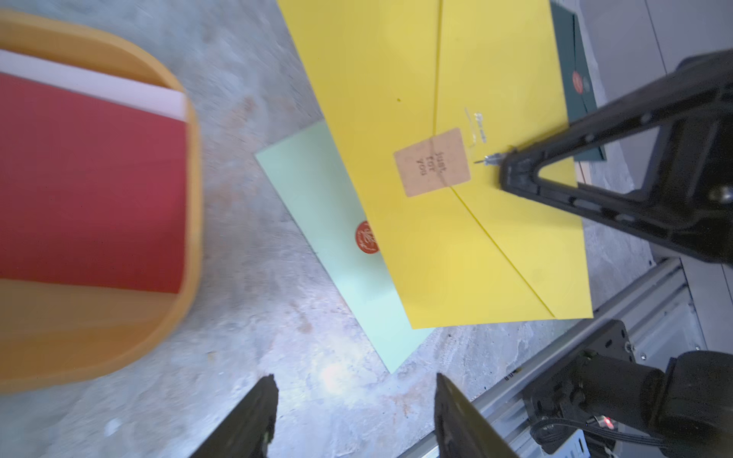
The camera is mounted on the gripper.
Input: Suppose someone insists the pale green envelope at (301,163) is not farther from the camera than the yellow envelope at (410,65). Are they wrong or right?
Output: wrong
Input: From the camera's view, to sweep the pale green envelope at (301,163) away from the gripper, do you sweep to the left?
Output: yes
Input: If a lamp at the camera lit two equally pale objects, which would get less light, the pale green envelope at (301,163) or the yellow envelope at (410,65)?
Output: the pale green envelope
